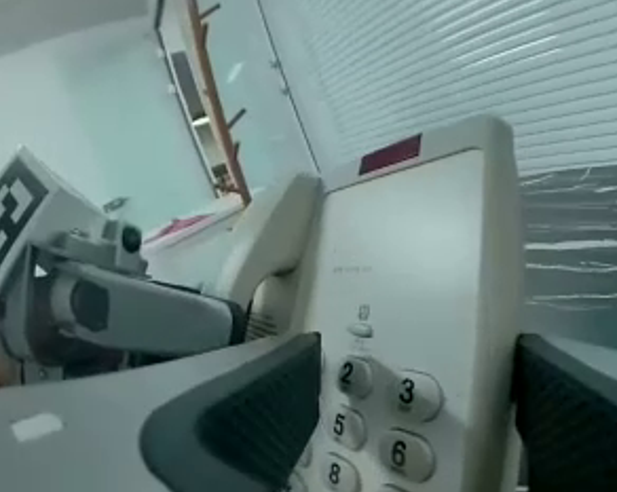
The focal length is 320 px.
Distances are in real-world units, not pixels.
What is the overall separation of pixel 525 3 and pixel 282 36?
0.832m

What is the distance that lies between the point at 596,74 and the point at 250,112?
136.8 cm

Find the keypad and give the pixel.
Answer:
(368, 446)

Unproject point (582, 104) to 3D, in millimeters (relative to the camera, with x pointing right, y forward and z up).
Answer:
(432, 353, 225)

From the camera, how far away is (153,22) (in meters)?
2.731

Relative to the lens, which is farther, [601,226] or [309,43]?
[309,43]

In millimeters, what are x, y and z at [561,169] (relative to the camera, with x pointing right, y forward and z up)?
(444, 437, 127)

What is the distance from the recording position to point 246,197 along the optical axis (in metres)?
1.183

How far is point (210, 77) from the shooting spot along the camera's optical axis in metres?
1.058

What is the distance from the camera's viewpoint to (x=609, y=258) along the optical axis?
219 millimetres

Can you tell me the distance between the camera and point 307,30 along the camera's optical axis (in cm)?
85.0

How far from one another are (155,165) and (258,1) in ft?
7.755

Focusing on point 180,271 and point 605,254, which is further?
point 180,271

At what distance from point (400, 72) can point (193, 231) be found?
108.1 centimetres

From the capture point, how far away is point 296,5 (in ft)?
2.752

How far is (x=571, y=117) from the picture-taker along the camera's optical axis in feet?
1.242

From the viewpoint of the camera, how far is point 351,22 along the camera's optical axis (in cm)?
68.8

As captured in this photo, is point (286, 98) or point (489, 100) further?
point (286, 98)
